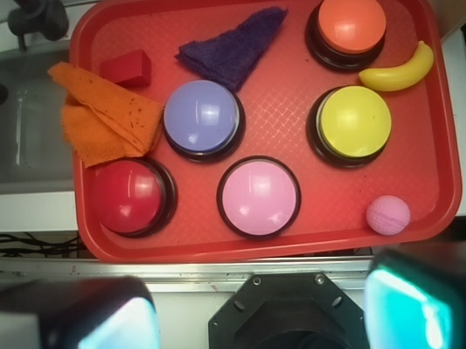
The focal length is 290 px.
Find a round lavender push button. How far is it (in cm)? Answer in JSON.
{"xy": [201, 117], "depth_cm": 27.9}
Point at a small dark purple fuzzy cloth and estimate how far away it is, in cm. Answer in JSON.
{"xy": [233, 50], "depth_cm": 29.9}
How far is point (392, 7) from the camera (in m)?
0.324
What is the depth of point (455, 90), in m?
0.326
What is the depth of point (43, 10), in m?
0.286
